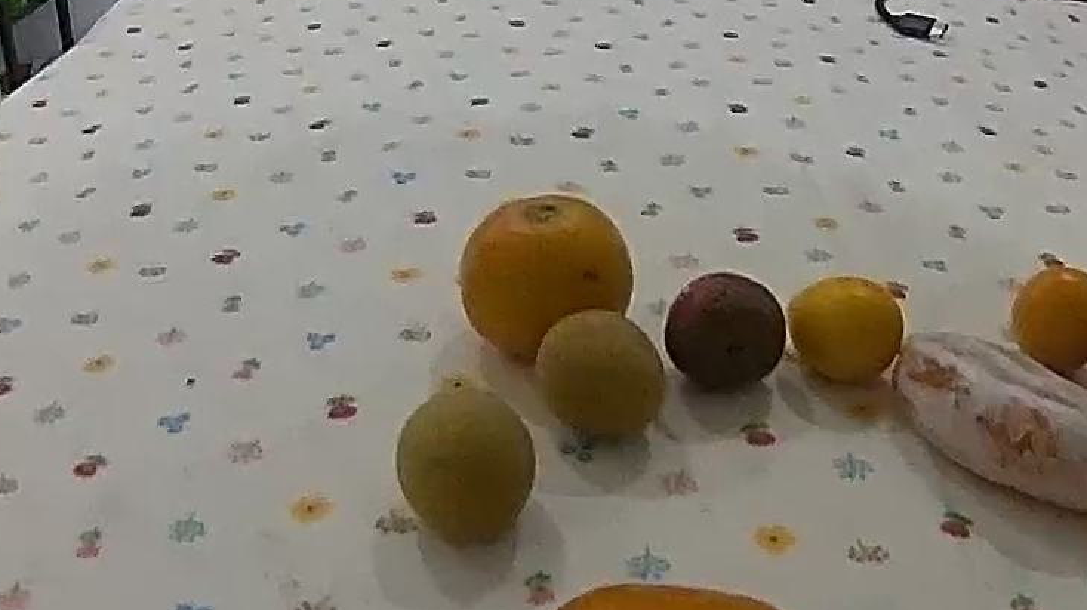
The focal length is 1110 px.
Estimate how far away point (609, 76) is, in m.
0.397
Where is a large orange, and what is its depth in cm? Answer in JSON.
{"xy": [544, 258], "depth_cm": 23.3}
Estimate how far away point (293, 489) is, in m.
0.212
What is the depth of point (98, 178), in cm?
31.7
